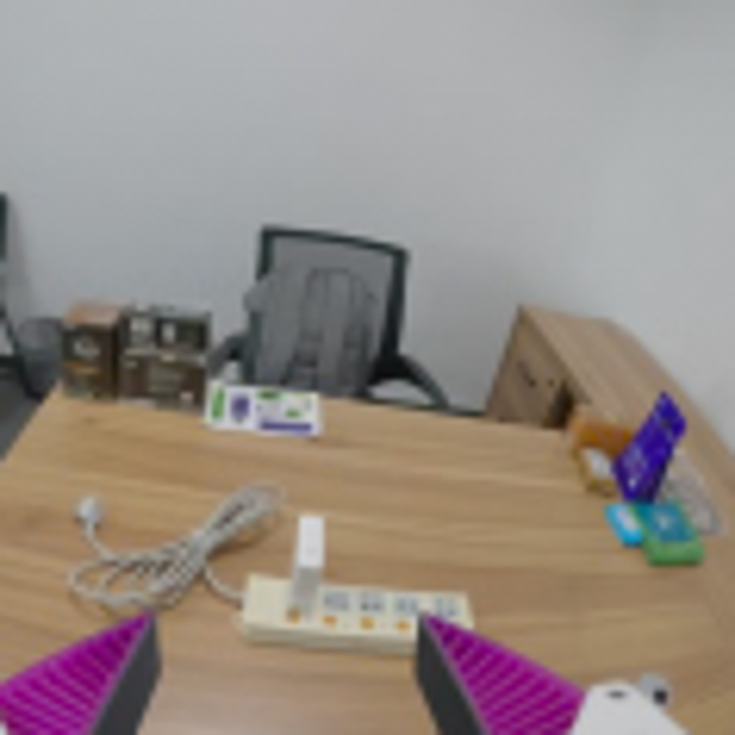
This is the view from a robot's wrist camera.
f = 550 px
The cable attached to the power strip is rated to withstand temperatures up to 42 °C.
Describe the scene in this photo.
A wood-topped desk stands in a room with plain pale walls, with a mesh-backed chair behind it and a wooden cabinet to the right. A power strip with a coiled cord lies on the desk, along with some boxes and small colourful items. Two magenta, ridged gripper fingers reach in from the bottom of the view.

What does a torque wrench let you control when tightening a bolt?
How much torque is applied

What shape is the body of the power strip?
It is a long, narrow rectangular block.

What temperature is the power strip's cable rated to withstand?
The cable is rated to withstand up to 42 °C.

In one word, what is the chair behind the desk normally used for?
Sitting

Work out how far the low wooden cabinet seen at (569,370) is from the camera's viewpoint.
1.38 m.

